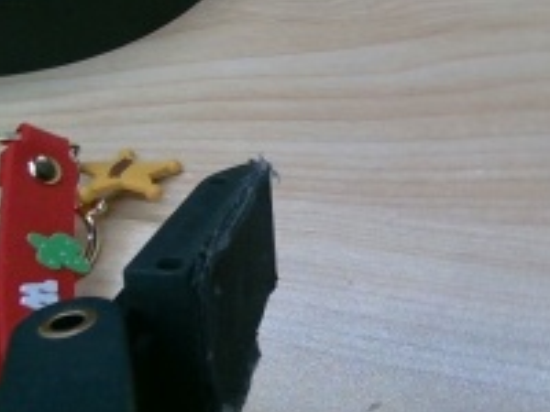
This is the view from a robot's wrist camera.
**Question:** i need the depth for the spot at x=59, y=39
**Answer:** Looking through the camera, the spot at x=59, y=39 is about 0.220 metres away.

**Question:** Distance of the spot at x=254, y=56 from the lens?
**Answer:** The z-distance from the camera to the spot at x=254, y=56 is 0.212 metres.

**Question:** Taking depth into account, what's the distance between the spot at x=331, y=42 and the spot at x=158, y=179?
**Answer:** distance from the spot at x=331, y=42 to the spot at x=158, y=179 is roughly 0.078 metres

**Question:** What depth does the camera see the spot at x=367, y=144 at?
**Answer:** By my estimate, the spot at x=367, y=144 is 0.176 metres from the camera.

**Question:** Depth check: which is nearer the camera, the spot at x=427, y=251 or the spot at x=331, y=42?
**Answer:** For the spot at x=427, y=251 versus the spot at x=331, y=42, closer to the camera is the spot at x=427, y=251.

**Question:** Find the depth of the spot at x=158, y=179.
**Answer:** By my estimate, the spot at x=158, y=179 is 0.182 metres from the camera.

**Question:** camera to the spot at x=75, y=31 distance pls
**Answer:** From where the picture was taken, the spot at x=75, y=31 is about 0.219 metres away.

**Question:** The spot at x=75, y=31 from the spot at x=367, y=144, distance?
**Answer:** Straight-line distance, the spot at x=75, y=31 to the spot at x=367, y=144: 0.111 metres.

